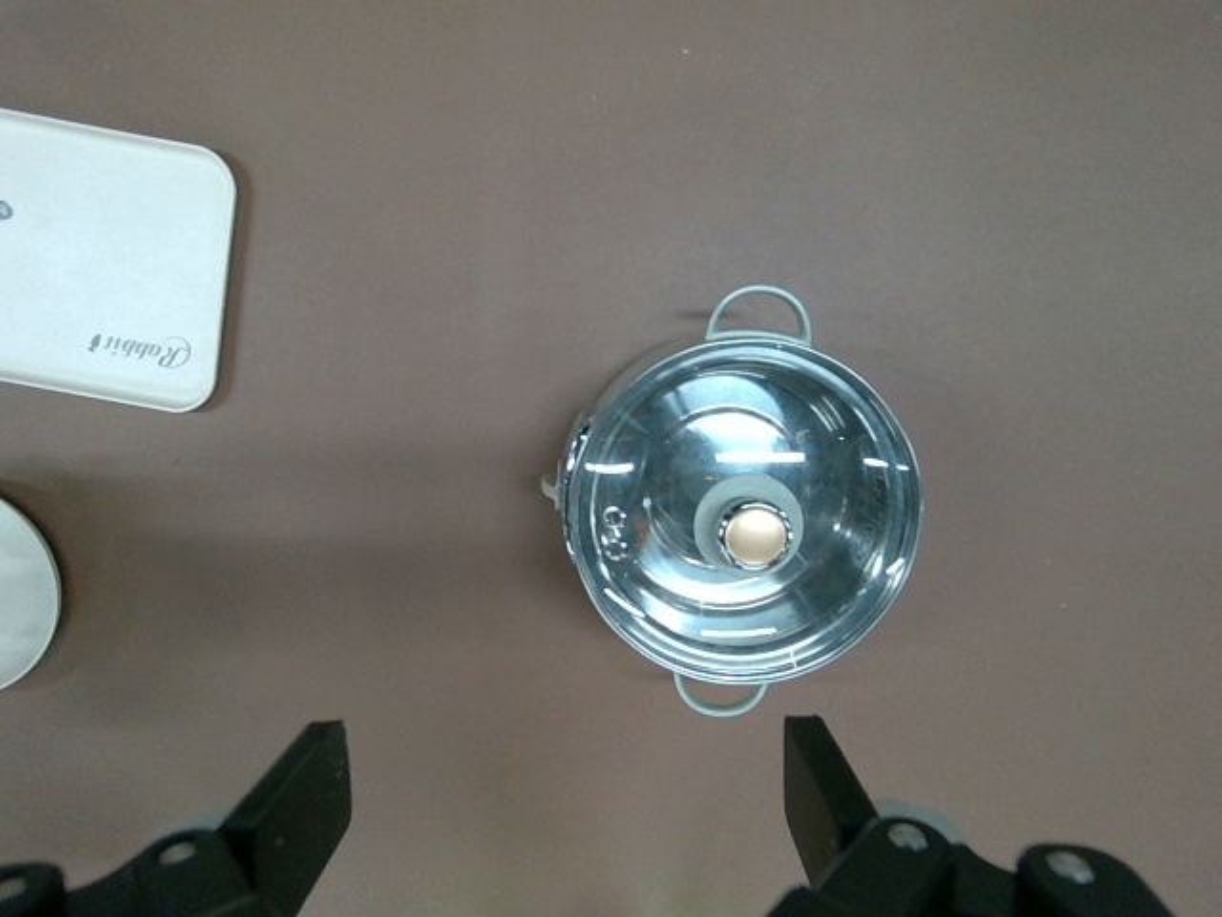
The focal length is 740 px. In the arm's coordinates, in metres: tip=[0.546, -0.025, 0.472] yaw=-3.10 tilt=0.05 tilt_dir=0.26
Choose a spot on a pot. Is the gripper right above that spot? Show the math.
Pot: at (736, 488)
Where the gripper would land: (619, 475)
Gap right in the image ≈ 0.076 m
Gap up in the image ≈ 0.003 m
Image right, in the arm's axes = (cos(yaw), sin(yaw)) = (cos(-3.10), sin(-3.10)) = (-0.999, -0.042)
Image up, in the arm's axes = (-sin(yaw), cos(yaw)) = (0.042, -0.999)
Move = gap right × image right + gap up × image up = 0.076 × (-0.999, -0.042) + 0.003 × (0.042, -0.999) = (-0.076, -0.006) m
New position = tip + move = (0.546, -0.025) + (-0.076, -0.006) = (0.470, -0.031) m
Length of the move = √((-0.076)² + (-0.006)²) = 0.076 m
Lined up (within 0.02 m)? 0.076 ≥ 0.02, so no
